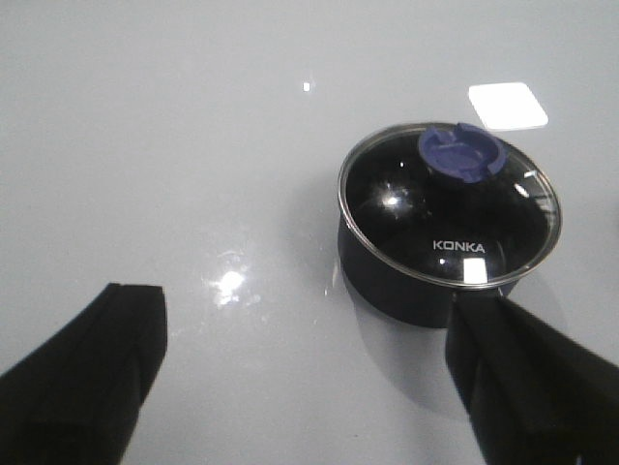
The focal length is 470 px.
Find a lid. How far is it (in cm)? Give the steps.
Position in the image: (441, 199)
Edges: (340, 205), (558, 205)
Apparent size = 558 - 340 = 218 px
Real size ~ 16.9 cm
Depth = focal length * real size / apparent size = 470 * 16.9 / 218 = 36.4 cm
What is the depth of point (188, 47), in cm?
64.6
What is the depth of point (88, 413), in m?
0.07
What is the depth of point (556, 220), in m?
0.36
